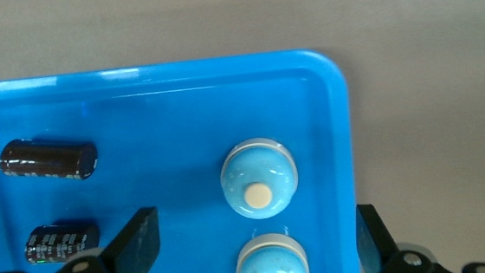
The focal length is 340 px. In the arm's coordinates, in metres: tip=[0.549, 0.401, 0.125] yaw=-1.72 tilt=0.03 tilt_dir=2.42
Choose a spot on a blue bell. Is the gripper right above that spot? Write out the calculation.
Blue bell: pixel (273, 267)
Where the gripper would land: (266, 145)
Error right in the image ≈ 0.005 m
Error up in the image ≈ -0.099 m
Image right, in the arm's axes = (cos(yaw), sin(yaw)) = (cos(-1.72), sin(-1.72)) = (-0.149, -0.989)
Image up, in the arm's axes = (-sin(yaw), cos(yaw)) = (0.989, -0.149)
Move = error right × image right + error up × image up = 0.005 × (-0.149, -0.989) + (-0.099) × (0.989, -0.149) = (-0.099, 0.010) m
Target = tip + move = (0.549, 0.401) + (-0.099, 0.010) = (0.450, 0.411) m
Length of the move = √((-0.099)² + 0.010²) = 0.100 m
Lined up (within 0.02 m)? 0.100 ≥ 0.02, so no
